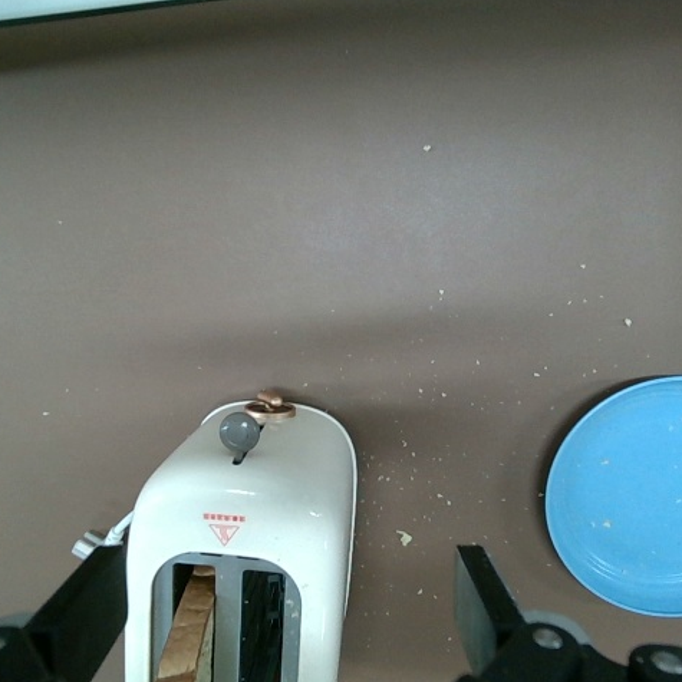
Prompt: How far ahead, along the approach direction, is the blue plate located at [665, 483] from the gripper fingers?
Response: 27.9cm.

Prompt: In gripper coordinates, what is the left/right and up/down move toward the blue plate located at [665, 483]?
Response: 28.4cm right, then 7.4cm down.

